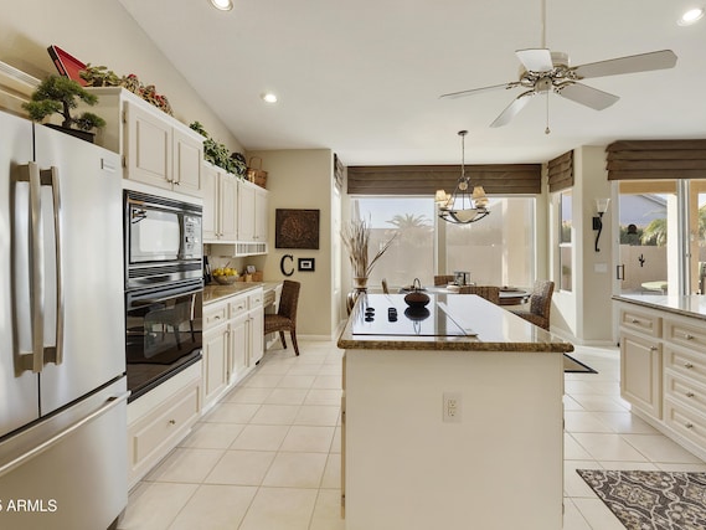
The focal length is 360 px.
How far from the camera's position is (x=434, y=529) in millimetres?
1502

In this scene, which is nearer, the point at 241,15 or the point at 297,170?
the point at 241,15

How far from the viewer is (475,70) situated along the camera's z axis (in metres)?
3.13

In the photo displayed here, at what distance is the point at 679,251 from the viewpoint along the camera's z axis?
4.78 meters

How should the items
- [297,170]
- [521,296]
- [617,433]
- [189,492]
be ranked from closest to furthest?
[189,492] → [617,433] → [521,296] → [297,170]

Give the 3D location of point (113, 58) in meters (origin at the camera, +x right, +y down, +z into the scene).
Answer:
(-1.70, -1.46, 2.59)

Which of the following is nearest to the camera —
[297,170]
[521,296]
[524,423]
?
[524,423]

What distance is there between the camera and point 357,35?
281 cm

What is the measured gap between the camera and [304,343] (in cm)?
499

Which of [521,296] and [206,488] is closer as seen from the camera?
[206,488]

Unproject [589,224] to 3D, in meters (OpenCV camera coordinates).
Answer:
(3.26, -0.56, 4.76)

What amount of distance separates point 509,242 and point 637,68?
14.8 ft

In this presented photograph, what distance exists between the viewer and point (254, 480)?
6.69ft

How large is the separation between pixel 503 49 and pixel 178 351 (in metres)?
3.33

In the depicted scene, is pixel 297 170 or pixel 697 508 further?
pixel 297 170

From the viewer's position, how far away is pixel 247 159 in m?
5.14

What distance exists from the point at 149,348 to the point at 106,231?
0.73 meters

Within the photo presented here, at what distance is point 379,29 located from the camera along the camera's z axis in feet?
8.94

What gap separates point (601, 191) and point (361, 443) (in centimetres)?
498

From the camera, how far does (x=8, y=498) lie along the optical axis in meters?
1.18

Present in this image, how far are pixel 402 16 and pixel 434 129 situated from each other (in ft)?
6.13

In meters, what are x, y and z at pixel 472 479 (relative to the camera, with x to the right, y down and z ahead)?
(0.51, 0.91, 1.50)

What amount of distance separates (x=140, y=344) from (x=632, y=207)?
601cm
